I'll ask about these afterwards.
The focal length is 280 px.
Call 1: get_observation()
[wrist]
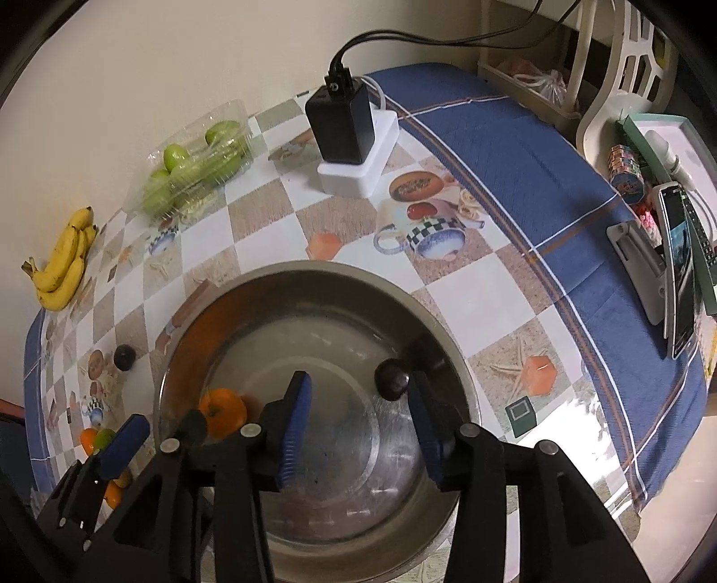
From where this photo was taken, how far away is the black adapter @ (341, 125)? about 0.174 m
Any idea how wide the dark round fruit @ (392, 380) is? about 0.023 m
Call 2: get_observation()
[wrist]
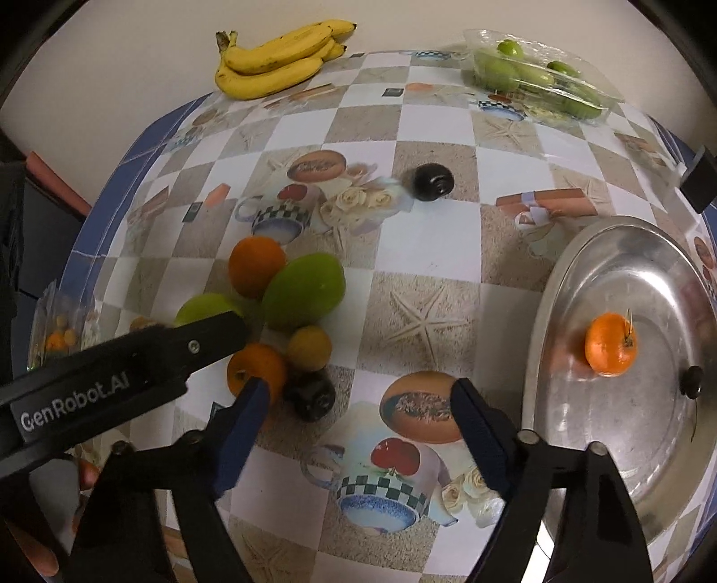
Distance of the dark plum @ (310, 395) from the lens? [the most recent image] about 0.133 m
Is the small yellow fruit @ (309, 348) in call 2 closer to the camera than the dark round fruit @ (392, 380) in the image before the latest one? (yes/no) yes
